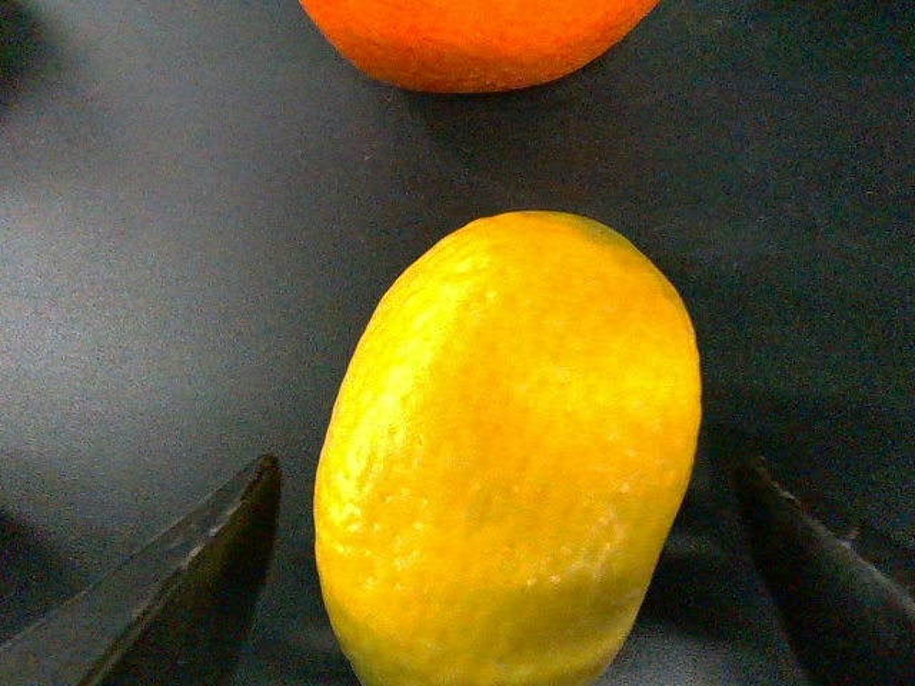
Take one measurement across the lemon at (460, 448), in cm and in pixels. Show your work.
Actual size: about 5.1 cm
Edges: (322, 448), (695, 448)
Apparent size = 695 - 322 = 373 px
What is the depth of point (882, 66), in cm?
13.1
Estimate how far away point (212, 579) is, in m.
0.071
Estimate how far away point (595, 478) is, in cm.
6.8
